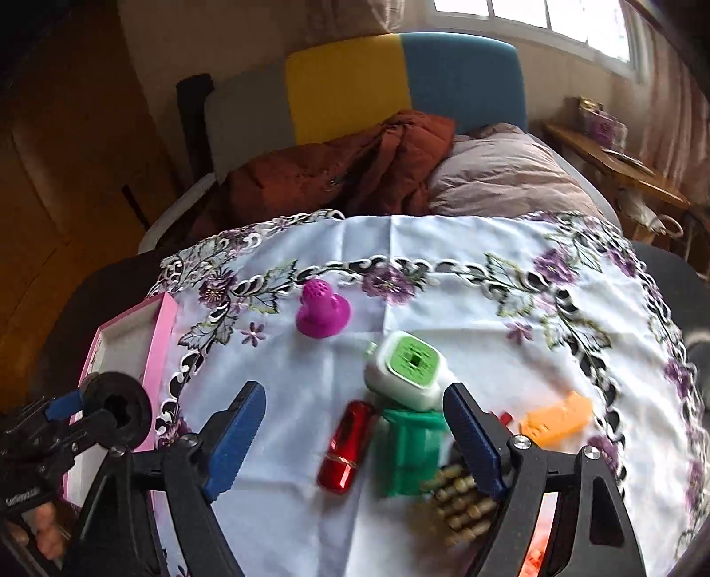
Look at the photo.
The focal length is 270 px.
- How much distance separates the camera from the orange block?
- Somewhere near 0.149 m.
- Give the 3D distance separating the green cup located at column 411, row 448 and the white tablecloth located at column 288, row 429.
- Looks like 0.106 m.
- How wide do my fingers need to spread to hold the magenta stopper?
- 0.051 m, roughly.
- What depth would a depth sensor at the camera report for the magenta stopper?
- Looks like 0.253 m.
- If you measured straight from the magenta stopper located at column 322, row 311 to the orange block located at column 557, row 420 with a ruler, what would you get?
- ~0.224 m
